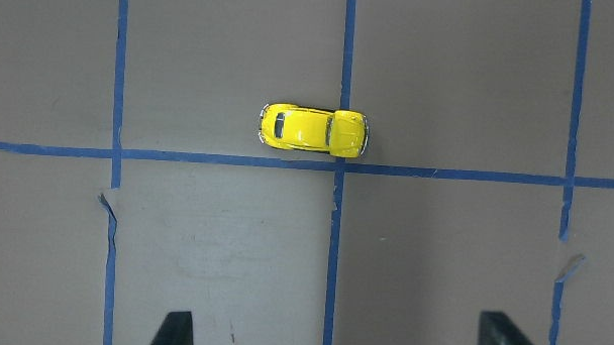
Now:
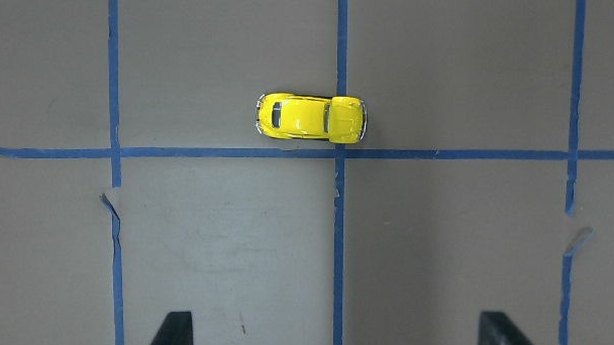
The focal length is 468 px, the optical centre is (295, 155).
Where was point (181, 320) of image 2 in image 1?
on the gripper
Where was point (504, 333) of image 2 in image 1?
on the gripper
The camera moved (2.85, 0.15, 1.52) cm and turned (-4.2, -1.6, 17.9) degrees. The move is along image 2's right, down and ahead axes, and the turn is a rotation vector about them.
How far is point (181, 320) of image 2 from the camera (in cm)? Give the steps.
Same point in image 1: it moves with the camera, so can't triangulate
Estimated depth ≈ 13.9 cm
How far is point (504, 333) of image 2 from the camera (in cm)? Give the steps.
Same point in image 1: it moves with the camera, so can't triangulate
Estimated depth ≈ 12.9 cm
